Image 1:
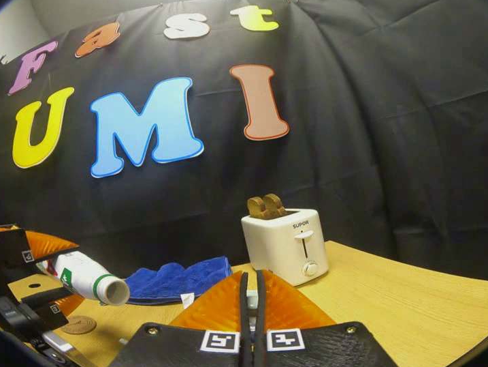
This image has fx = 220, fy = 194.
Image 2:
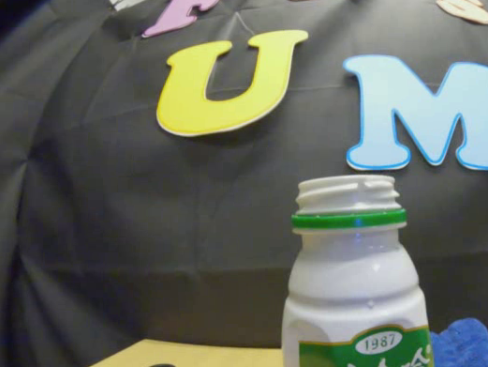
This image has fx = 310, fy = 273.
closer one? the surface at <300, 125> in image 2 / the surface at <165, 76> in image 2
the surface at <300, 125> in image 2
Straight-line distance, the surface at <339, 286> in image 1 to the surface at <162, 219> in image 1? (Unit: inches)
about 17 inches
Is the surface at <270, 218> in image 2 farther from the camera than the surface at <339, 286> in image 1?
yes
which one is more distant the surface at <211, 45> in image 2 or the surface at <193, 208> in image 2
the surface at <211, 45> in image 2
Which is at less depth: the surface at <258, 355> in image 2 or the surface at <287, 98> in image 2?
the surface at <258, 355> in image 2
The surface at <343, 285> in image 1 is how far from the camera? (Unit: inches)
about 11 inches
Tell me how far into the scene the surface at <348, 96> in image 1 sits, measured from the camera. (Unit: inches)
about 21 inches
